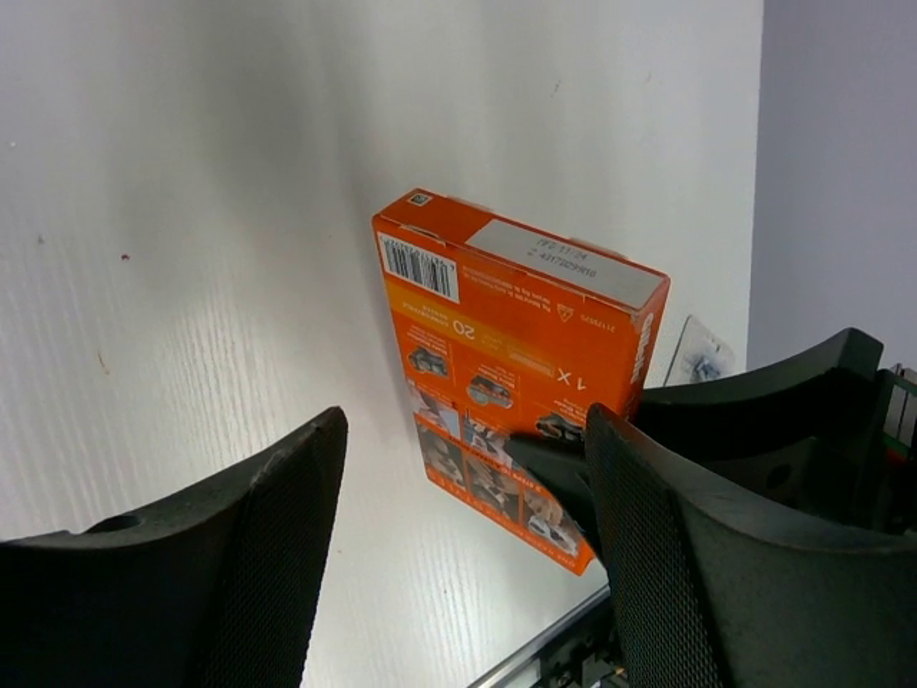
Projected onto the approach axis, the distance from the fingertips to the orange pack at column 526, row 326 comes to 0.041 metres.
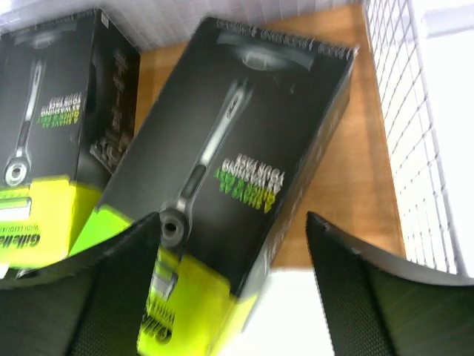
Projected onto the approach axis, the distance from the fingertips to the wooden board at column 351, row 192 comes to 0.030 metres.
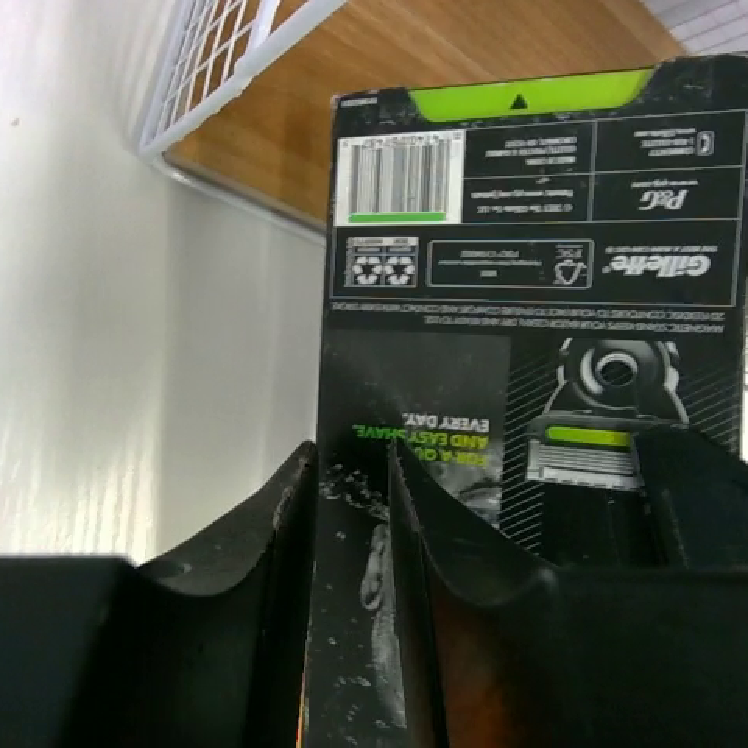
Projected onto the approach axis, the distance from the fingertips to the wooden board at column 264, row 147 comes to 0.114 metres.
